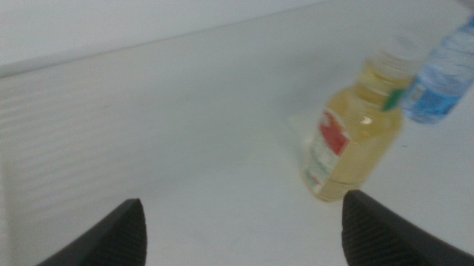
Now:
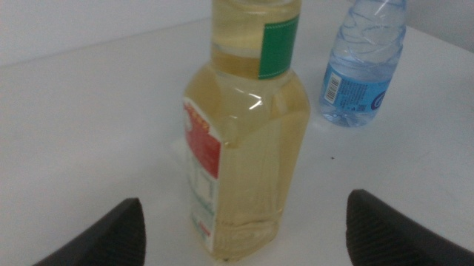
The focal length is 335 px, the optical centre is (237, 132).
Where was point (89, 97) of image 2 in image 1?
[230, 72]
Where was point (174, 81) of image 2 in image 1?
[289, 65]
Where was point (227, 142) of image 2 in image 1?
[349, 140]
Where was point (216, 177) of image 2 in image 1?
[338, 156]
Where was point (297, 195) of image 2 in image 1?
[374, 168]
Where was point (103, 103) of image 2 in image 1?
[240, 78]
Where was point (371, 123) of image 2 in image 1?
[441, 122]
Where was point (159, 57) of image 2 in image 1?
[277, 40]
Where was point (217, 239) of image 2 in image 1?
[322, 188]
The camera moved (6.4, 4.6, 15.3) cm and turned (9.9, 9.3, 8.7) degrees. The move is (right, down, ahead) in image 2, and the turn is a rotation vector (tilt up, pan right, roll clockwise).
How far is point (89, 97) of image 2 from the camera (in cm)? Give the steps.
In image 1: (230, 72)
Lens distortion: small
With the camera's turn undone = (230, 72) rotated by (-9.9, -9.3, -8.7) degrees = (171, 136)
Shift in x = 171 - 89 = 82 px
Pixels from centre = 171 - 237 = -66 px
Depth = (focal length * move right - pixels from centre * move ahead) / shift = (335 * 6.4 - (-66) * 15.3) / 82 = (2144 - (-1009.8)) / 82 = 3153.8 / 82 = 38.5 cm
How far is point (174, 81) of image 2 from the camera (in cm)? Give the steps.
In image 1: (289, 65)
Lens distortion: small
With the camera's turn undone = (289, 65) rotated by (-9.9, -9.3, -8.7) degrees = (228, 121)
Shift in x = 228 - 174 = 54 px
Pixels from centre = 228 - 237 = -9 px
Depth = (focal length * move right - pixels from centre * move ahead) / shift = (335 * 6.4 - (-9) * 15.3) / 54 = (2144 - (-137.7)) / 54 = 2281.7 / 54 = 42.3 cm
